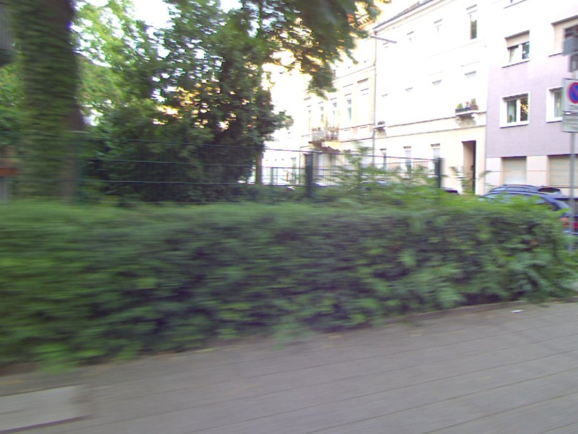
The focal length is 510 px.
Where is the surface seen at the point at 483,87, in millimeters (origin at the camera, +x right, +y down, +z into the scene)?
(9753, -6225, 24045)

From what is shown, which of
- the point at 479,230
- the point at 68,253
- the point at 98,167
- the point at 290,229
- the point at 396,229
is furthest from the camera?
the point at 98,167

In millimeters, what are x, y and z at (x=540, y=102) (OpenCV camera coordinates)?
(11002, -4791, 20630)

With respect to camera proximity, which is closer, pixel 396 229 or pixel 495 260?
pixel 396 229

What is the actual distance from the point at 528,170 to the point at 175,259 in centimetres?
2085

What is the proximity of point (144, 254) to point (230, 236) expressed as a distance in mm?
696

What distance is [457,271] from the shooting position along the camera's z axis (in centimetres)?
562

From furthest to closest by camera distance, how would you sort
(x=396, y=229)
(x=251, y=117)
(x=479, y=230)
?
1. (x=251, y=117)
2. (x=479, y=230)
3. (x=396, y=229)

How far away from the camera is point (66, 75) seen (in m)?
6.35

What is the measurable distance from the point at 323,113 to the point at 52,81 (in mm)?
35752

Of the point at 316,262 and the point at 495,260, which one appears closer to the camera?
the point at 316,262

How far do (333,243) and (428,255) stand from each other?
3.85 ft

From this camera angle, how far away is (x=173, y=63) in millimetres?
14780

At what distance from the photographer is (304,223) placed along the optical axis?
15.4ft

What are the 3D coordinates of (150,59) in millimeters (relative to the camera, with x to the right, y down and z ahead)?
(-3799, -4239, 14673)

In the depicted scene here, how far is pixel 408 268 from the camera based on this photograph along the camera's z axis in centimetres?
532

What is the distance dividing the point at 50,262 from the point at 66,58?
3.43 meters

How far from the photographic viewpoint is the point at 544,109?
67.3 ft

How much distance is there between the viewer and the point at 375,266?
510cm

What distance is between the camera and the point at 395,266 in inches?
206

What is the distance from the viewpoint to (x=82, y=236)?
4.07m

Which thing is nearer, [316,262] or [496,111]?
[316,262]

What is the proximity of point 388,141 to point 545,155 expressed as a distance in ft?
41.6
